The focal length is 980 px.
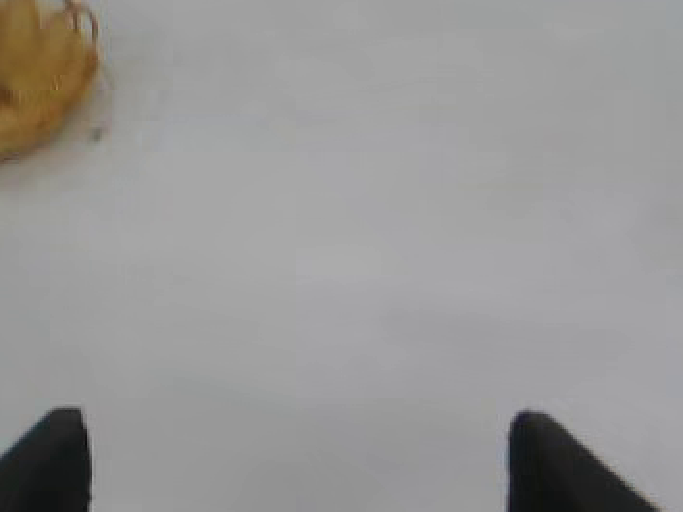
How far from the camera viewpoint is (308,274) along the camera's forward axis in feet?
1.351

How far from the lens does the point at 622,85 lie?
1.597 feet

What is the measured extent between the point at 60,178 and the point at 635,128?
0.879 feet

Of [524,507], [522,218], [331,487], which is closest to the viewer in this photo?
[524,507]

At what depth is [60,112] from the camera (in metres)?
0.452

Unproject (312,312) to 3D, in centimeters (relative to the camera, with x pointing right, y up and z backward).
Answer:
(-1.2, -2.3, -40.0)

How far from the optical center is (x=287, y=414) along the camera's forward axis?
371 mm

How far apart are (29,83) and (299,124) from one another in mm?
133

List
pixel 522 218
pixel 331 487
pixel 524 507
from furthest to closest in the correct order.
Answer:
1. pixel 522 218
2. pixel 331 487
3. pixel 524 507

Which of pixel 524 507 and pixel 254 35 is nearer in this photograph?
pixel 524 507

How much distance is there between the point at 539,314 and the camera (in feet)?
1.316

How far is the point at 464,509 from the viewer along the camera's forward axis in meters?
0.350

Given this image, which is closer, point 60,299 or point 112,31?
point 60,299

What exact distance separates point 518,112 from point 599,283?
10.4 cm

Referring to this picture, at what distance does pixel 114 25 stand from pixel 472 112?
195 mm

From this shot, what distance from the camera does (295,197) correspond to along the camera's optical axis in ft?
1.439

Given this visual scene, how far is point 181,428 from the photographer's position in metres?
0.367

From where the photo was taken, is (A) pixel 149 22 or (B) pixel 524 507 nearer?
(B) pixel 524 507

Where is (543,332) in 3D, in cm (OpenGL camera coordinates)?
(8.0, -3.0, -39.6)

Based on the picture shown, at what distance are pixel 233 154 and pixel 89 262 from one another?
0.086 m

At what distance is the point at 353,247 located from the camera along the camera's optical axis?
0.421 meters

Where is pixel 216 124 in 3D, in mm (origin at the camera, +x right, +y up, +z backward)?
(-60, 63, -469)

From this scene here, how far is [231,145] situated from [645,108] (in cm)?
19.8
